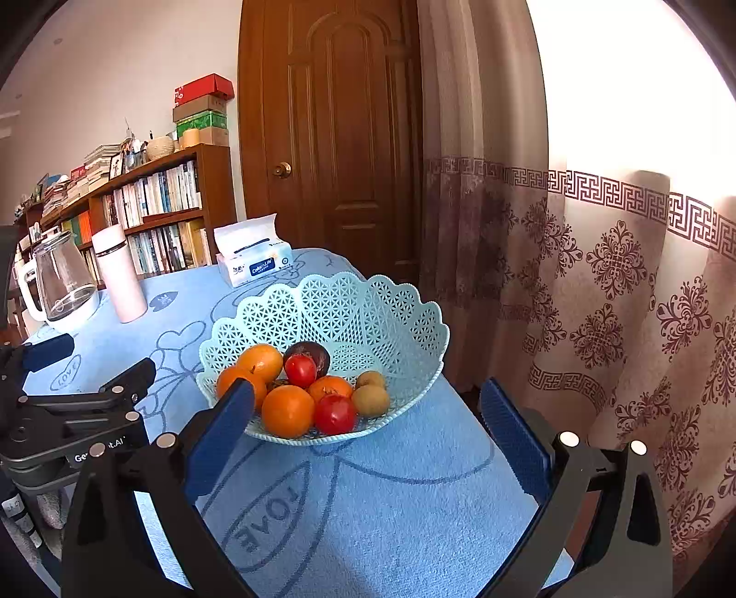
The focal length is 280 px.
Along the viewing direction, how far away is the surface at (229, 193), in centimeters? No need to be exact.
107 cm.

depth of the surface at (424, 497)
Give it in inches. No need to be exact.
6 in.

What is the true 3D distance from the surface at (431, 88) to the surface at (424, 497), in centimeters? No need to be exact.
99 cm.

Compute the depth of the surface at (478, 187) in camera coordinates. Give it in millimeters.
674 mm.

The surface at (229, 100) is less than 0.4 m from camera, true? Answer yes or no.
No.

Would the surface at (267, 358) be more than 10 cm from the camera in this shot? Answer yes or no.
Yes.

